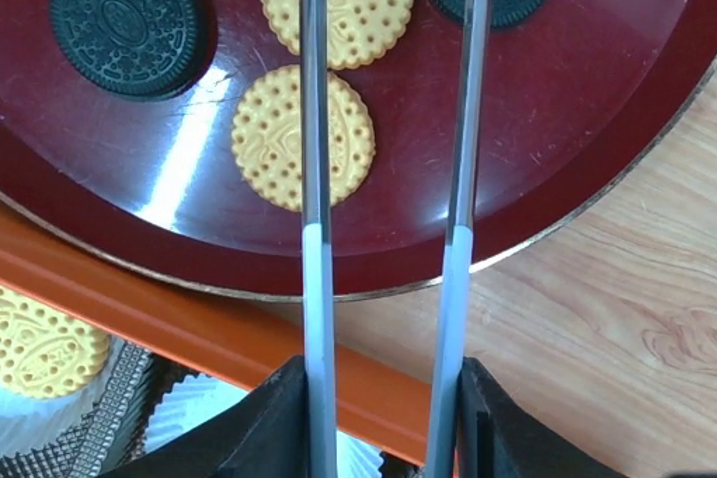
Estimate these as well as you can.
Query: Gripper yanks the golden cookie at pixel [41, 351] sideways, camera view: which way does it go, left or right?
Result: right
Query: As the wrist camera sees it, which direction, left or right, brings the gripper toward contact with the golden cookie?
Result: left
